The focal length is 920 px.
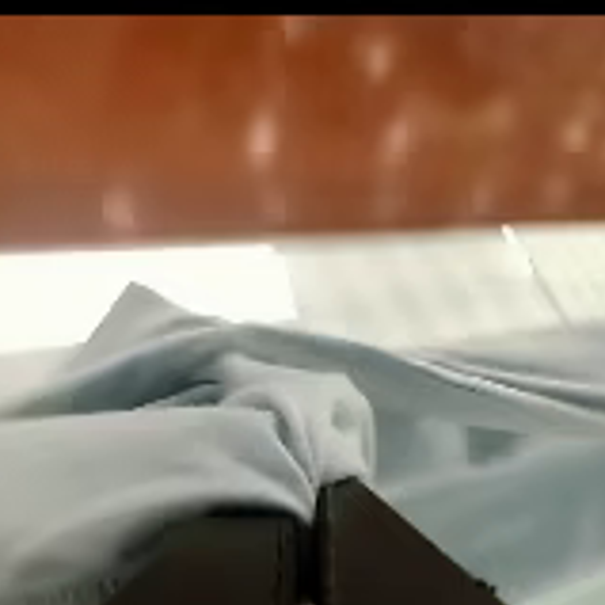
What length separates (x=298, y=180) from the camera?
976mm

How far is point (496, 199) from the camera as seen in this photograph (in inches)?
44.52

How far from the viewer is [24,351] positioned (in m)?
0.680

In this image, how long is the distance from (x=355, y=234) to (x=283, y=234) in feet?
0.299

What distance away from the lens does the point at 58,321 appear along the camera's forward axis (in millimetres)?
713

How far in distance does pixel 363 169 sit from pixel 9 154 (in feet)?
1.327

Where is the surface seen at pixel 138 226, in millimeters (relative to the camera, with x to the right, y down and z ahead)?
(-146, -68, 822)

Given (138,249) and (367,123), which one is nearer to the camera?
(138,249)

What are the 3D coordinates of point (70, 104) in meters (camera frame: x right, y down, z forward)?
(-0.219, -0.187, 0.879)

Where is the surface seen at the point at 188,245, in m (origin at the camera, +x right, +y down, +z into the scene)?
(-0.103, -0.052, 0.836)

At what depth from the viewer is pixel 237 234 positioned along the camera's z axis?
878 mm

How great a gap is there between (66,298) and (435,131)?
60.6 centimetres

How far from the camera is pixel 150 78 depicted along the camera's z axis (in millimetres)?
964

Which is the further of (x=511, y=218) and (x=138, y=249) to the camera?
(x=511, y=218)

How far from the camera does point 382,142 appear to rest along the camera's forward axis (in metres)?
1.100

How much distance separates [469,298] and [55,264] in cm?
44.7

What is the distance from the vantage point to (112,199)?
827 millimetres

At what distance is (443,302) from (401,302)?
0.186ft

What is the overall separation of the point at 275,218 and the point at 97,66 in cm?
23.7

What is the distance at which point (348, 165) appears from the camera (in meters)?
1.036
